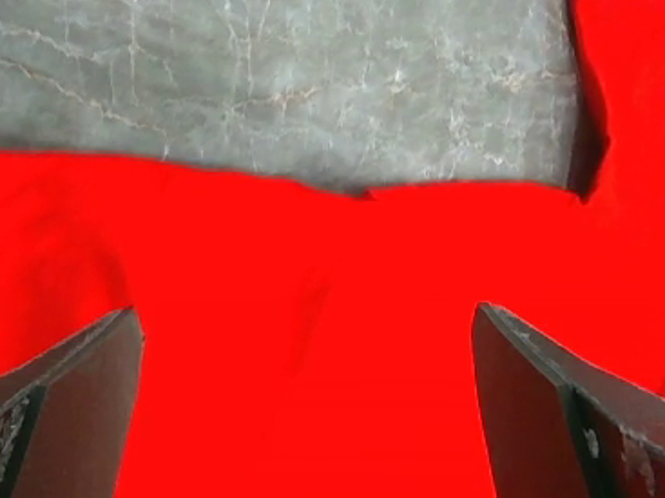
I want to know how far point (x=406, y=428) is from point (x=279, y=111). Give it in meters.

About 0.172 m apart.

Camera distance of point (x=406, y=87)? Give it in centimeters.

Close to 31.4 cm.

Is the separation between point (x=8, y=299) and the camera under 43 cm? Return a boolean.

true

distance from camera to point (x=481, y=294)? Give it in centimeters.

It's 37.4 cm away.

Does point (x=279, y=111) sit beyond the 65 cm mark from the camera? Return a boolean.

false

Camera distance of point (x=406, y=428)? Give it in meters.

Point (x=406, y=428) sits about 0.352 m away.

